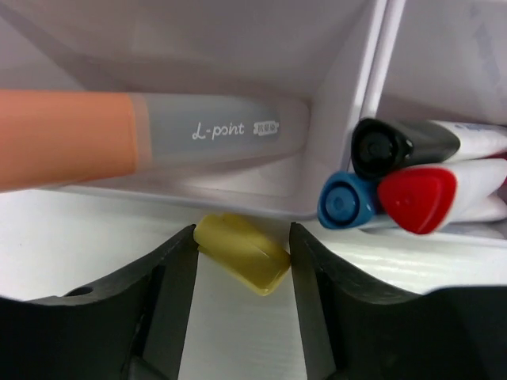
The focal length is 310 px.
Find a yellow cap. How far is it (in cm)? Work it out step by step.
Location: (254, 259)
Edge pixels: (202, 219), (281, 279)
Apparent size = √((281 − 202)² + (279 − 219)²) = 99 px
Real size ≈ 4.1 cm
Depth = focal length × real size / apparent size = 310 × 4.1 / 99 = 12.8 cm
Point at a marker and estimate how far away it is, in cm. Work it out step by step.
Location: (425, 197)
Edge pixels: (440, 164), (446, 223)
Apparent size = √((446 − 440)² + (223 − 164)²) = 59 px
Real size ≈ 1.1 cm
Depth = focal length × real size / apparent size = 310 × 1.1 / 59 = 5.8 cm
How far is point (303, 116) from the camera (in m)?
0.128
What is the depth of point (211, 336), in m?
0.154
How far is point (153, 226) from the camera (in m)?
0.155
